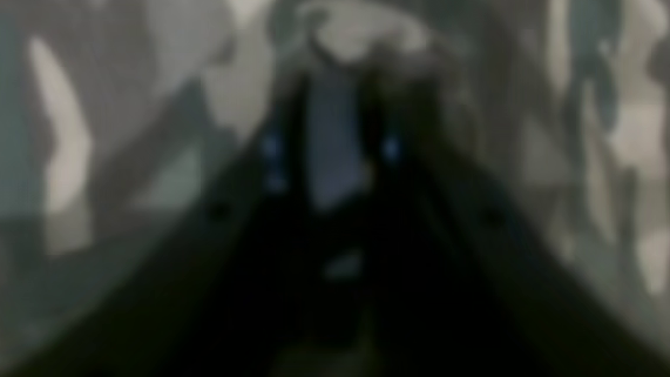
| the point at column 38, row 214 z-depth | 119 mm |
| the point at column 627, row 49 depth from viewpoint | 131 mm |
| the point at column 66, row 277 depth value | 122 mm |
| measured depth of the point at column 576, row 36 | 129 mm |
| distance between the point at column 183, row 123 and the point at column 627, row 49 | 91 mm |
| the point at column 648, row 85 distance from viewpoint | 132 mm |
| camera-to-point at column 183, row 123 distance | 121 mm |
